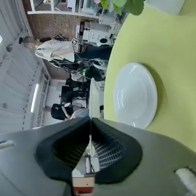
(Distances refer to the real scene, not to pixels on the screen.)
From pixel (149, 32), how far is pixel (158, 41)?
3.2 cm.

Please tell me whether pixel (158, 41) or pixel (129, 33) is farther from the camera.
Pixel (129, 33).

Tell me how far it is between pixel (98, 16) and pixel (129, 33).
161.7 cm.

what is distance between pixel (51, 22) and pixel (148, 108)
283.6 cm.

At what distance from the camera does pixel (149, 32) appear?
12.1 cm.

Give me the depth of pixel (148, 108).
13.8 cm.

Nearer to camera: pixel (28, 121), or pixel (98, 16)?
Pixel (98, 16).

Estimate how far from the lens pixel (51, 22) is.
156.4 cm.

